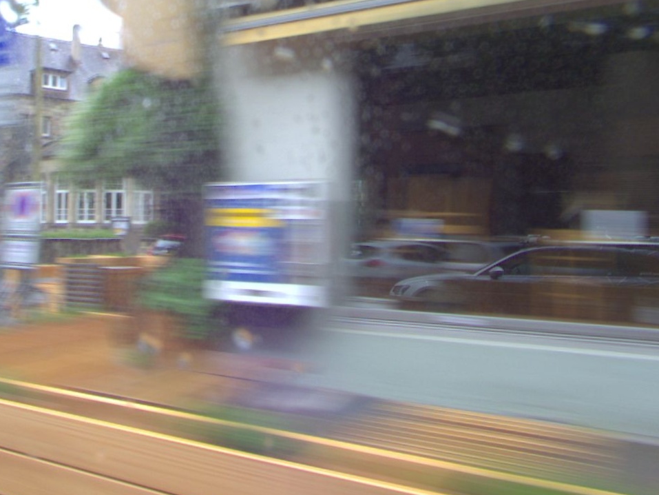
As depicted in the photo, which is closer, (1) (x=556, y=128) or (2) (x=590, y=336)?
(2) (x=590, y=336)

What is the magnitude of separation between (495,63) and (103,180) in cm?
719

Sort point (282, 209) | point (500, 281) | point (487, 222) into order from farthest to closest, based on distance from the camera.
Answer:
point (487, 222) → point (500, 281) → point (282, 209)

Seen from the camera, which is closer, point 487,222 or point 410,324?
point 410,324

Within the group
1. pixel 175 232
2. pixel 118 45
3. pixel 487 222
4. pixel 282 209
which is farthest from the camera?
pixel 487 222

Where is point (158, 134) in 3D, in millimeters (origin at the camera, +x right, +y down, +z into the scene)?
(-1599, -1025, 6155)

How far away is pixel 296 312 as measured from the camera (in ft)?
19.4

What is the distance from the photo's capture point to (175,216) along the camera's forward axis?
8053 mm

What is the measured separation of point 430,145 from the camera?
15995mm

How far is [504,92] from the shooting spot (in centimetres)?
1166

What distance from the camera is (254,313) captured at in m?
5.91

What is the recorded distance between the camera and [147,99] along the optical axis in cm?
640

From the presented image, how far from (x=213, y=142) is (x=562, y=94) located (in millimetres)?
7201

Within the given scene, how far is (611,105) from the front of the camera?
11305 millimetres

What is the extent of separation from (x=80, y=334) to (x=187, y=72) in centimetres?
459

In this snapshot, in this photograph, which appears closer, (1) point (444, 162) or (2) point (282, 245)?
(2) point (282, 245)

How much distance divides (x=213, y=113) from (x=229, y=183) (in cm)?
65

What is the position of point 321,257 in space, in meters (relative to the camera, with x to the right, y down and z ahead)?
(-0.08, 0.08, 5.95)

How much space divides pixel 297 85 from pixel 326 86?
272mm

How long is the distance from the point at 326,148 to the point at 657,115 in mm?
5424

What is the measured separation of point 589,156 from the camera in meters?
11.4

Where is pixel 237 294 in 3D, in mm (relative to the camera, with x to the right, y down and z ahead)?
(-813, 392, 5925)

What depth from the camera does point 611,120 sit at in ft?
37.1
